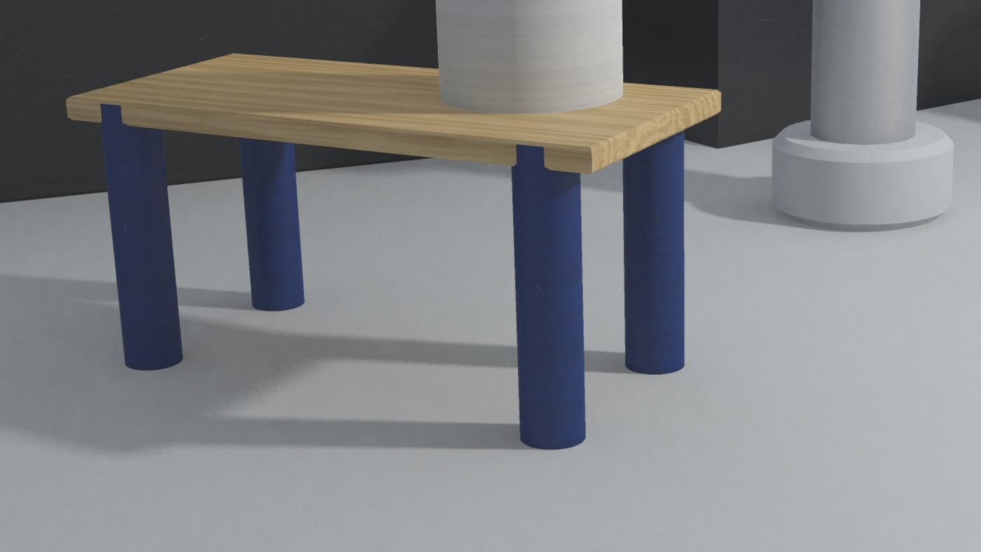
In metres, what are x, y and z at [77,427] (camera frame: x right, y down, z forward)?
(-0.133, 0.049, 0.567)

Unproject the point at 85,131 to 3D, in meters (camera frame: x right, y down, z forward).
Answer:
(-0.195, -0.070, 0.849)

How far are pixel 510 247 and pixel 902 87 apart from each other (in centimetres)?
18.1

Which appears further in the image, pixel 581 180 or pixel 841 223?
pixel 581 180

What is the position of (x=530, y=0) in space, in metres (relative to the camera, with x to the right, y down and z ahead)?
(0.012, -0.084, 0.537)

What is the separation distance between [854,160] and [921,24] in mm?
257

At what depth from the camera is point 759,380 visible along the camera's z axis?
23.09 inches

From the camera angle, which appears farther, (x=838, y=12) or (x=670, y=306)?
(x=838, y=12)

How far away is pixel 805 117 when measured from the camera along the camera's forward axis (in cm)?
93.8

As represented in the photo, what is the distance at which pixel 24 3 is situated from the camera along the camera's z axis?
0.813 meters

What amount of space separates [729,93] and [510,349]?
32.7cm

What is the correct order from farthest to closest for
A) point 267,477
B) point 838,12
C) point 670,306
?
1. point 838,12
2. point 670,306
3. point 267,477

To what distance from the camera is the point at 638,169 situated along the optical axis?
576mm

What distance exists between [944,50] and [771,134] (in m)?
0.129

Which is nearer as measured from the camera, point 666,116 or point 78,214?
point 666,116

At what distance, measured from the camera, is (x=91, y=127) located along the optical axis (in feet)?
2.786

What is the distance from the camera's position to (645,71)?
3.119ft

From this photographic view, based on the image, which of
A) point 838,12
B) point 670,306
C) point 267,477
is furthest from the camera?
point 838,12

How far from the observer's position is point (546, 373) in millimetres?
529

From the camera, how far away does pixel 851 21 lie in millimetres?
742

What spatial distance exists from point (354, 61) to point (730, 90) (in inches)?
7.65

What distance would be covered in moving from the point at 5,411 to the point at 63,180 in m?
0.292

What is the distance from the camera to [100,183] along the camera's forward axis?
2.832ft
